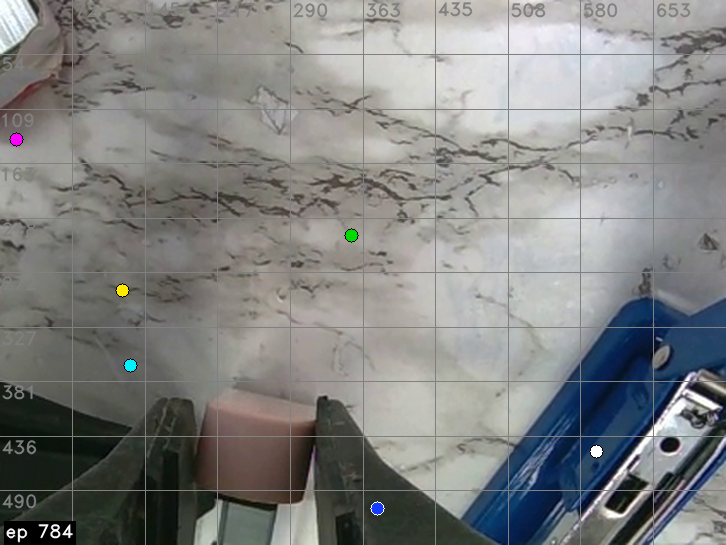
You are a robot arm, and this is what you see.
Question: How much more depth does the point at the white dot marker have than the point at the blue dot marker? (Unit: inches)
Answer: Approx. 3.5 inches

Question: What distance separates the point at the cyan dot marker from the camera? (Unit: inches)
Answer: Approx. 8.1 inches

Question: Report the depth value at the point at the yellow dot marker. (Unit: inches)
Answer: Approx. 7.9 inches

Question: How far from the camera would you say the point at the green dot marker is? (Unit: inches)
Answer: Approx. 7.4 inches

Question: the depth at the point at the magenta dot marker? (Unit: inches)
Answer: Approx. 7.5 inches

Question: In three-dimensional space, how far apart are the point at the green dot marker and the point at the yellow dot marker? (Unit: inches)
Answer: Approx. 2.6 inches

